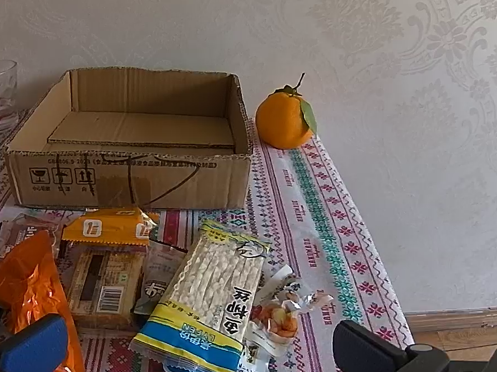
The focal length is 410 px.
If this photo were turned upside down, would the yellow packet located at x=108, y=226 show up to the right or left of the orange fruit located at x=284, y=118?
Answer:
right
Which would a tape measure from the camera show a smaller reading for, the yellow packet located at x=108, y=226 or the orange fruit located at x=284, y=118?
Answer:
the yellow packet
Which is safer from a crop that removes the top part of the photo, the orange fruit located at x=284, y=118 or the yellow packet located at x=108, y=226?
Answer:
the yellow packet
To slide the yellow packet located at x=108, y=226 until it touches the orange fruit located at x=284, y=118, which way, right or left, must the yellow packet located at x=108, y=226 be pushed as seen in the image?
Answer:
right
